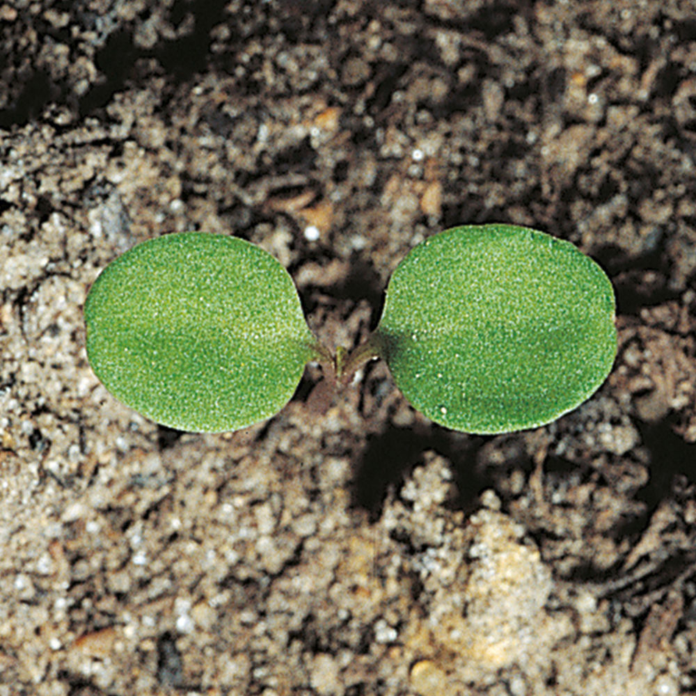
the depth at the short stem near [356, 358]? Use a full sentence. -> The range from the camera to the short stem near [356, 358] is 4.0 centimeters.
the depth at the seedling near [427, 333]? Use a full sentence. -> The range from the camera to the seedling near [427, 333] is 3.8 centimeters.
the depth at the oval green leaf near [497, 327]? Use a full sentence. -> The range from the camera to the oval green leaf near [497, 327] is 3.7 centimeters.
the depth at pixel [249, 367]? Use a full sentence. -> The range from the camera to pixel [249, 367] is 3.8 centimeters.
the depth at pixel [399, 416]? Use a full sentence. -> The range from the camera to pixel [399, 416] is 4.6 centimeters.
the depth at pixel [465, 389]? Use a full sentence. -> The range from the camera to pixel [465, 389] is 3.7 centimeters.
